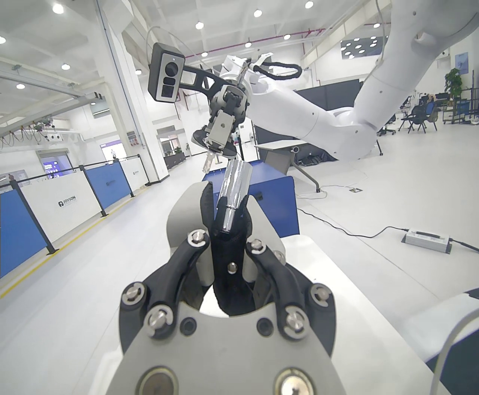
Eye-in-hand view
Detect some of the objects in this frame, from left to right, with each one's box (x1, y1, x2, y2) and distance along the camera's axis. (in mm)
white barrier panel: [21, 171, 101, 242], 2954 mm
blue barrier panel: [85, 162, 130, 209], 4396 mm
white barrier panel: [120, 157, 148, 191], 5635 mm
blue box: [203, 160, 299, 237], 710 mm
blue barrier panel: [248, 176, 300, 238], 722 mm
black office chair: [406, 105, 428, 134], 4169 mm

